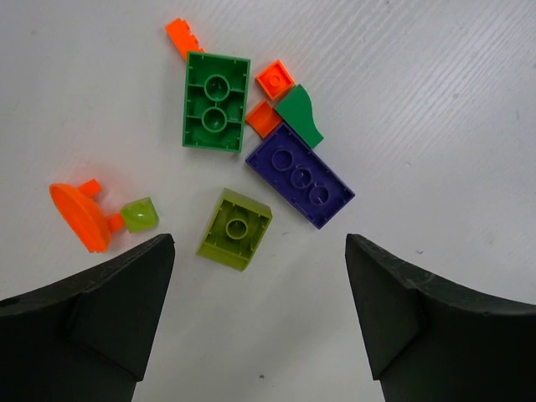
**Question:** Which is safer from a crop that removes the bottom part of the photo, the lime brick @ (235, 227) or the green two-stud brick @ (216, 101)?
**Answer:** the green two-stud brick

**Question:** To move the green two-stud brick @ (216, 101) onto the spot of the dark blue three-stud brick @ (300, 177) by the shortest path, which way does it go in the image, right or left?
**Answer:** right

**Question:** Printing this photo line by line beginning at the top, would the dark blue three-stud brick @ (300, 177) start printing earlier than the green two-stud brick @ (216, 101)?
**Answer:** no

